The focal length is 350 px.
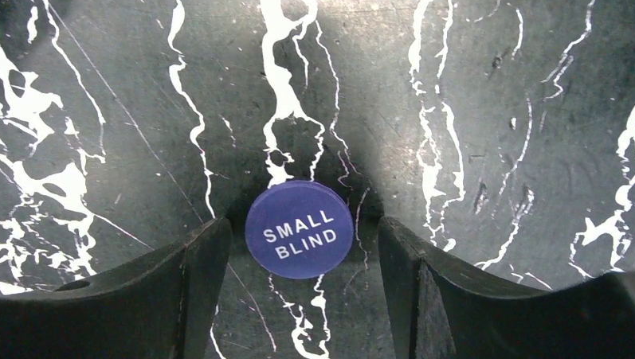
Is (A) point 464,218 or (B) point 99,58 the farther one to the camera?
(A) point 464,218

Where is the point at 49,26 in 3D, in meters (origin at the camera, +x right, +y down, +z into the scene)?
(-0.095, -0.054, 0.122)

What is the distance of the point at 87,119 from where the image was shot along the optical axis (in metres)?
0.13

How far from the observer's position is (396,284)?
11.3cm

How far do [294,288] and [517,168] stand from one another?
11.5 cm

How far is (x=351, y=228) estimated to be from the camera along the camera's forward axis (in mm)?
147

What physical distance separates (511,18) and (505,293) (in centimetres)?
10.9

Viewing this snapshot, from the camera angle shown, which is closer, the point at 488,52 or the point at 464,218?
the point at 488,52

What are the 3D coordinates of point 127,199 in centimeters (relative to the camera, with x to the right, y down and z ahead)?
(-8.1, 0.8, 14.7)

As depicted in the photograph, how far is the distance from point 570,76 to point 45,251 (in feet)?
0.77

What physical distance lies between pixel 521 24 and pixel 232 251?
0.15 m

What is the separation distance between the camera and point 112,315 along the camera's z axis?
6.5 cm

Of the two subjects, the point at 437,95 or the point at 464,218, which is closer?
the point at 437,95

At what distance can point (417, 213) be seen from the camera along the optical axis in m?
0.15

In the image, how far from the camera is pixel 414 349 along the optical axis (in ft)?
0.30

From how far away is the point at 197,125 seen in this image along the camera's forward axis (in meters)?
0.14

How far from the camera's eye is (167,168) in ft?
0.47

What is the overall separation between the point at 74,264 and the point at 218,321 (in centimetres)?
7.1

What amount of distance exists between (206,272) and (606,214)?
0.18m

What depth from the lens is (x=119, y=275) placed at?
0.272ft

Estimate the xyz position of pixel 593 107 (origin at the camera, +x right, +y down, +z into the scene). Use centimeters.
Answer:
(11.4, -2.9, 14.0)
